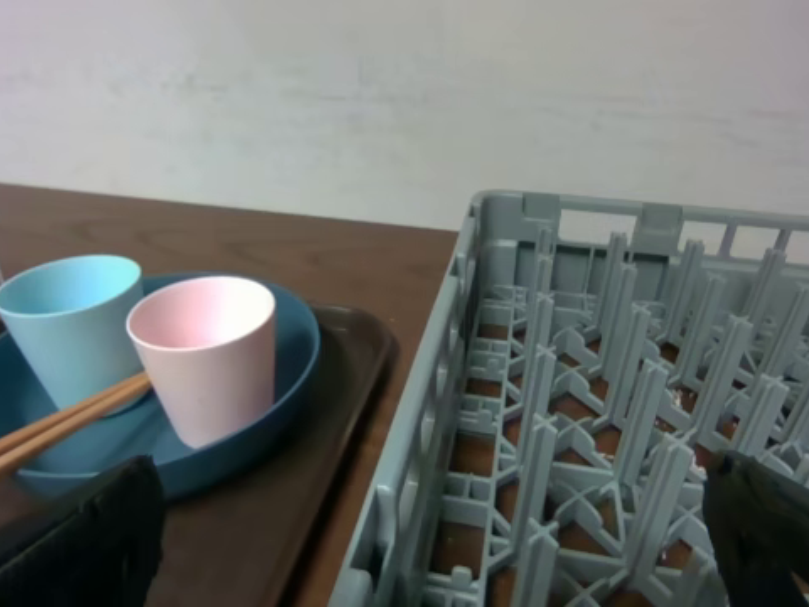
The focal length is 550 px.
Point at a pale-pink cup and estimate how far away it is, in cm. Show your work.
Position in the image: (203, 322)
Opposite edges: (185, 281), (250, 420)
Size in pixels = √((250 - 185)² + (420 - 281)²) = 153 px
Real size ≈ 8.9 cm
Depth = focal length · real size / size in pixels = 550 · 8.9 / 153 = 32.0 cm
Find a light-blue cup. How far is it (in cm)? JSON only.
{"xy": [64, 284], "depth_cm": 33.7}
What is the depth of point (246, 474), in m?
0.313
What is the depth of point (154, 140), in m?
0.660
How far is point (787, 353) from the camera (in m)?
0.371
